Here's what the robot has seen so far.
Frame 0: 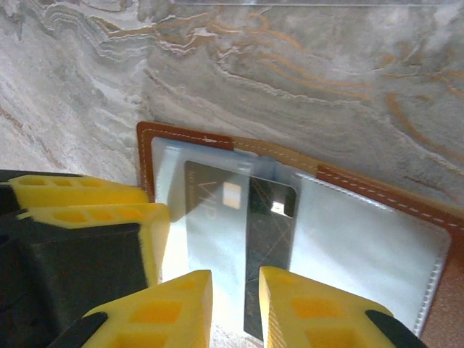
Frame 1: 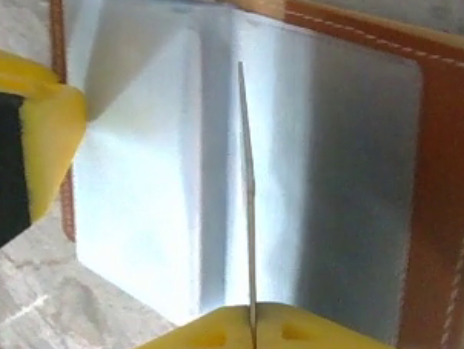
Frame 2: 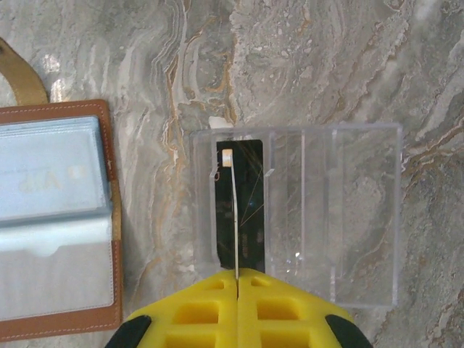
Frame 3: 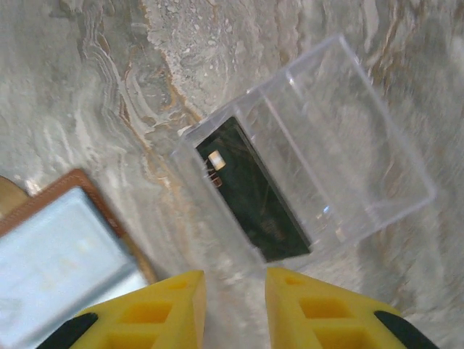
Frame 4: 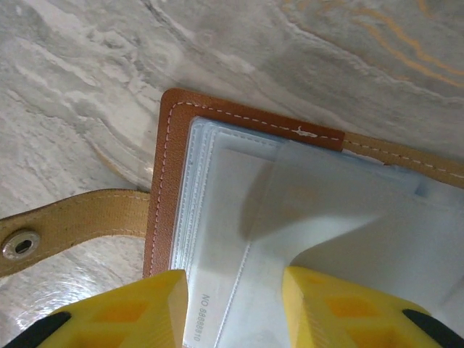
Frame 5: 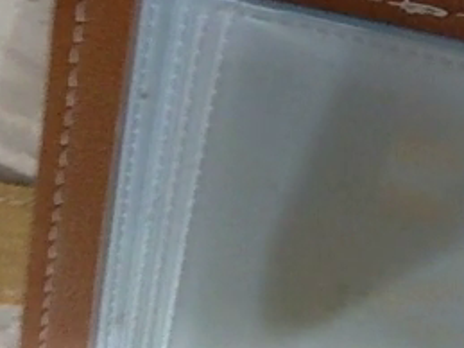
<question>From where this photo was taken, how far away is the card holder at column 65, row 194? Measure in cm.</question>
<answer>about 10.4 cm</answer>
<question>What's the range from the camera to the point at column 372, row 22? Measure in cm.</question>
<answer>about 9.1 cm</answer>
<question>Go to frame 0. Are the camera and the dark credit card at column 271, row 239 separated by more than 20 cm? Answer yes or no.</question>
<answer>no</answer>
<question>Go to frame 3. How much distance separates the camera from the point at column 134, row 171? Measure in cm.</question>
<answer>about 20.4 cm</answer>
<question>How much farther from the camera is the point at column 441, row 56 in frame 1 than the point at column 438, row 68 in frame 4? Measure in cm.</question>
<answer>4.6 cm</answer>
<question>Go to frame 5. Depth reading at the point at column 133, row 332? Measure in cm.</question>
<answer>about 10.6 cm</answer>
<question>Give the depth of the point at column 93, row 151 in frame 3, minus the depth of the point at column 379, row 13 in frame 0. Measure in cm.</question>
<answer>11.4 cm</answer>
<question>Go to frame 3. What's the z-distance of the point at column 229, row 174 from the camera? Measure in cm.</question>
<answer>about 16.9 cm</answer>
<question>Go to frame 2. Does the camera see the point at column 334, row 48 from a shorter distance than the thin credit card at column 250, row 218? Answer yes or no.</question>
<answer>no</answer>
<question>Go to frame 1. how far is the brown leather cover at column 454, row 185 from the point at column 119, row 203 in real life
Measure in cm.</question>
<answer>about 10.1 cm</answer>
